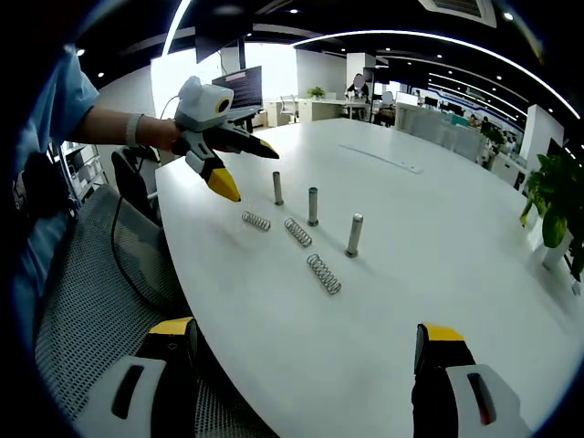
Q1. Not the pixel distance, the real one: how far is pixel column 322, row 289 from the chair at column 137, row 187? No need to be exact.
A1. 1085 mm

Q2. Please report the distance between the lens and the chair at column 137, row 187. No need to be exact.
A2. 738 mm

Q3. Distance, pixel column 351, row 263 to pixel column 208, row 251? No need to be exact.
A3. 196 mm

